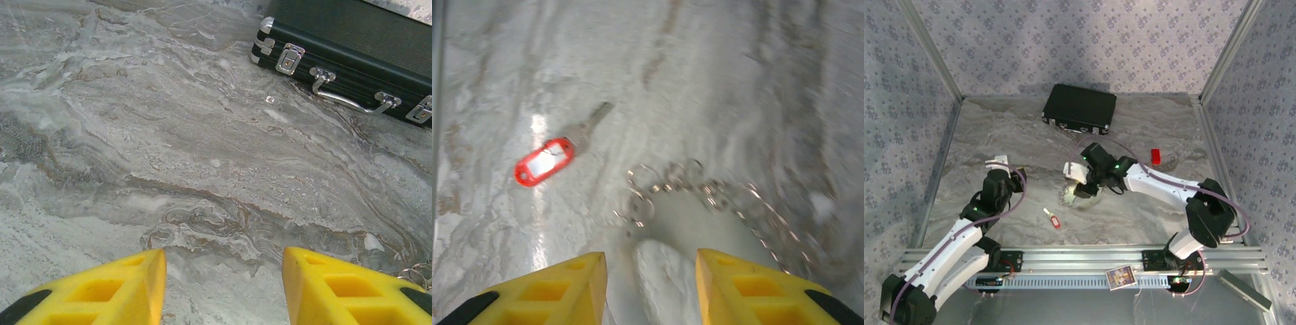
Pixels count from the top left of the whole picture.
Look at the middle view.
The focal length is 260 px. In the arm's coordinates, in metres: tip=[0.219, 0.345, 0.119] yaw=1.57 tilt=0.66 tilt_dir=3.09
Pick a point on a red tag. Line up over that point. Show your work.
Red tag: at (543, 162)
Going straight down, the gripper lands at: (646, 241)
Gap right in the image: about -0.077 m
Gap up in the image: about 0.059 m
Image right, in the arm's axes = (cos(yaw), sin(yaw)) = (cos(1.57), sin(1.57)) = (0.001, 1.000)
Image up, in the arm's axes = (-sin(yaw), cos(yaw)) = (-1.000, 0.001)
Move = gap right * image right + gap up * image up = -0.077 * (0.001, 1.000) + 0.059 * (-1.000, 0.001) = (-0.059, -0.077) m
New position = tip + move = (0.219, 0.345) + (-0.059, -0.077) = (0.160, 0.268) m
Length of the move = sqrt((-0.059)^2 + (-0.077)^2) = 0.097 m
Already lined up (within 0.02 m)? 0.097 >= 0.02, so no
